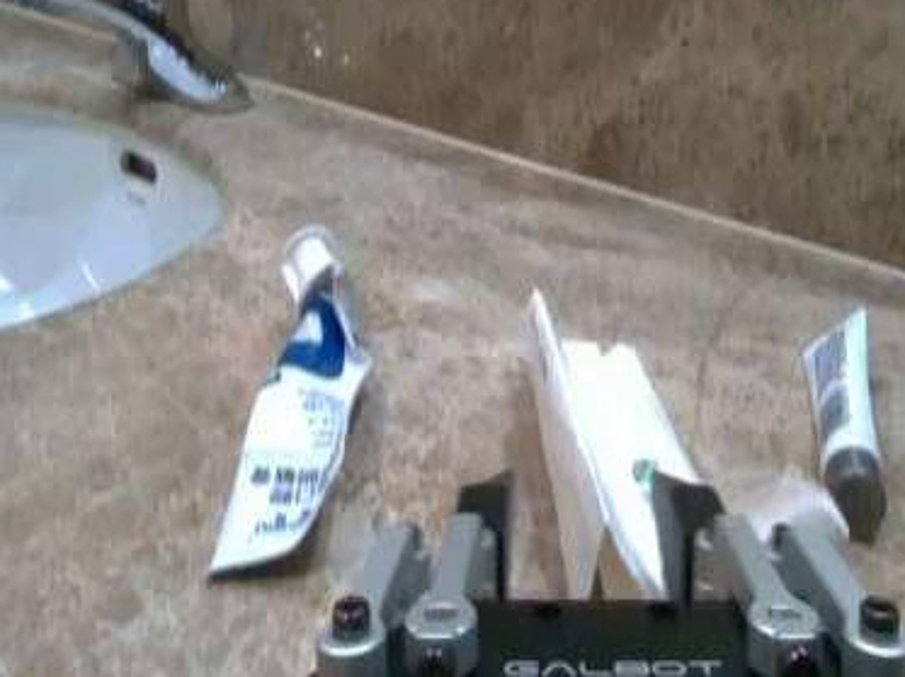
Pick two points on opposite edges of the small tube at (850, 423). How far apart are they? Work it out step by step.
Actual size ~ 2.3 cm
Endpoints: (815, 428), (876, 421)
Size in the image = sqrt((876 - 815)**2 + (428 - 421)**2) = 61 px
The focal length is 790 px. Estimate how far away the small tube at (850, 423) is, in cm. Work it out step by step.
Distance from the camera = focal length * actual size / size in the image = 790 * 2.3 / 61 = 29.8 cm
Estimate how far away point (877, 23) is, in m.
0.451
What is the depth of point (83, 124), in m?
0.666
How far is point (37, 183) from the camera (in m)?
0.629
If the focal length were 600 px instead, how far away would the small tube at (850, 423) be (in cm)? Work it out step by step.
Distance from the camera = focal length * actual size / size in the image = 600 * 2.3 / 61 = 22.6 cm
